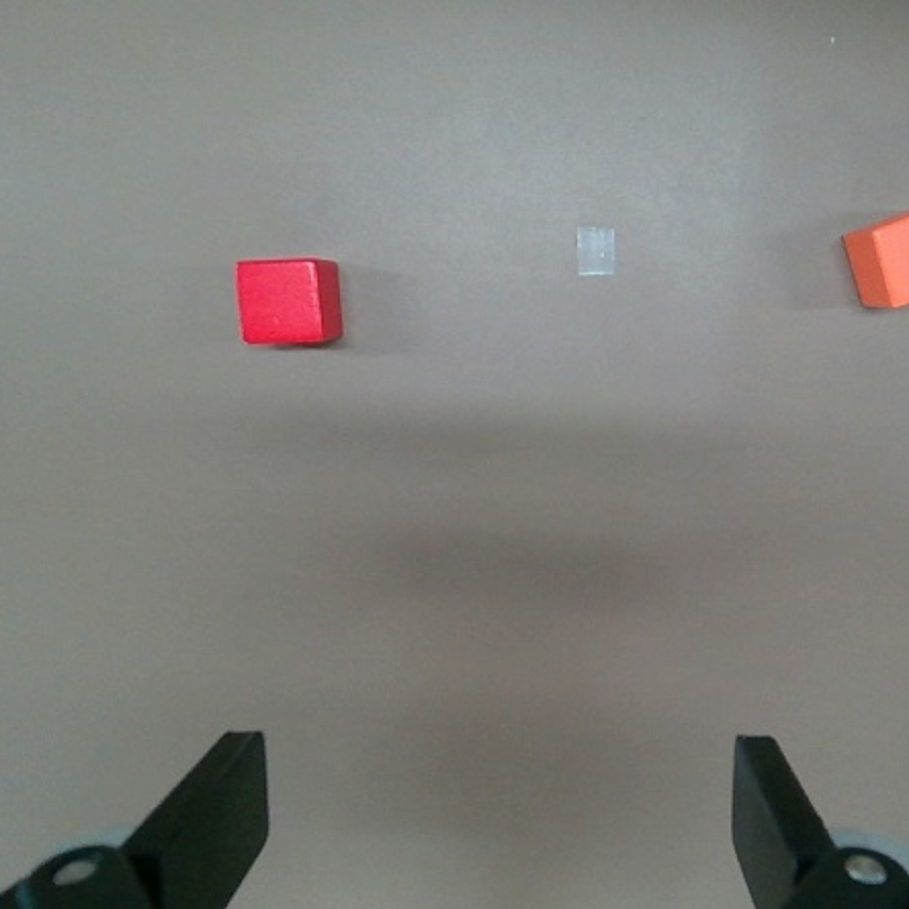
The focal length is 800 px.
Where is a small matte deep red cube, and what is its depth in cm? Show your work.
Position in the image: (289, 299)
Edges: (238, 301), (340, 301)
Apparent size = 340 − 238 = 102 px
Physical size ≈ 6.1 cm
Depth = focal length × physical size / apparent size = 800 × 6.1 / 102 = 47.8 cm
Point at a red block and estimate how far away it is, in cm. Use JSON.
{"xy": [907, 258], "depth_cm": 47.4}
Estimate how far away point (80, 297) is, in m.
0.516
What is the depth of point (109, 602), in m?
0.560
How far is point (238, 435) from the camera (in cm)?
53.7
